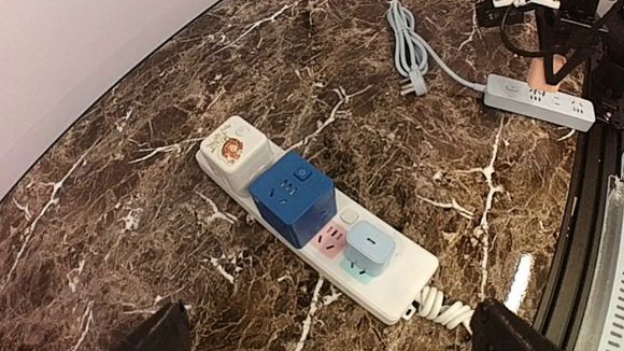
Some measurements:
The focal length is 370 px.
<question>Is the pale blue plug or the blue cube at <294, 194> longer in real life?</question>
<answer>the blue cube</answer>
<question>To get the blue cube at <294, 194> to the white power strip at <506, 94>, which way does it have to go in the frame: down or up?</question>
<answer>up</answer>
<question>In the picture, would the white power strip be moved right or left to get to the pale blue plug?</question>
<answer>left</answer>
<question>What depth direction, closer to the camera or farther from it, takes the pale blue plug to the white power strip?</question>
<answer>farther</answer>
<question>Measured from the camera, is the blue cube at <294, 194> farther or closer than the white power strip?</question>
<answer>closer</answer>
